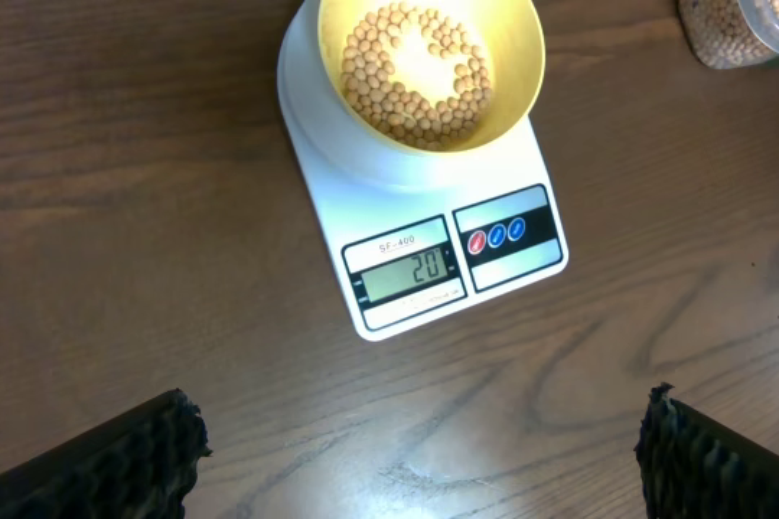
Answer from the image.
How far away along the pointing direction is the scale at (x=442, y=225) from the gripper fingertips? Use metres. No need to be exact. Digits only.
0.20
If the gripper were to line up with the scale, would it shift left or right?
right
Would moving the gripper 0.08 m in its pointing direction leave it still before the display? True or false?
True
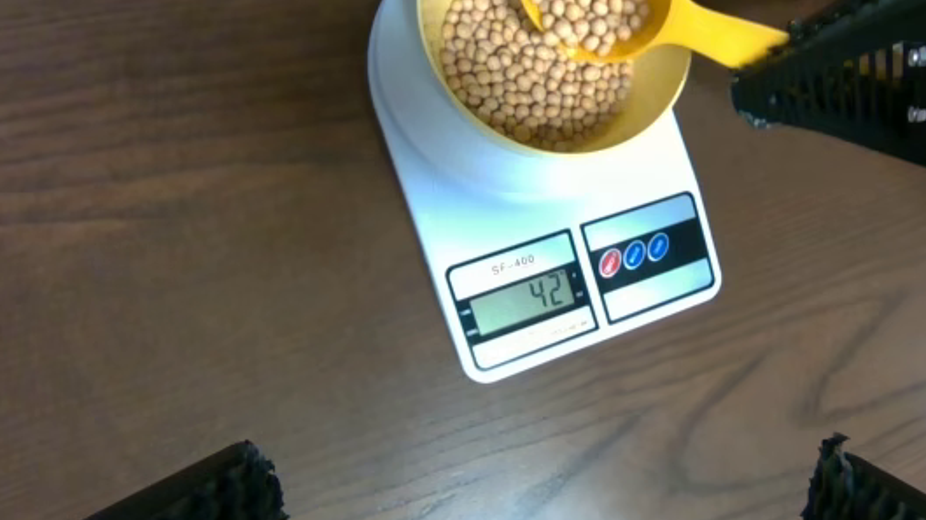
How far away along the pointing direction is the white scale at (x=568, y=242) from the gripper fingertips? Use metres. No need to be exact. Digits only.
0.20
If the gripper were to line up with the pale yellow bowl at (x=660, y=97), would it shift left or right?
right
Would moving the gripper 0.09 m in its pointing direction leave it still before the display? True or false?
True
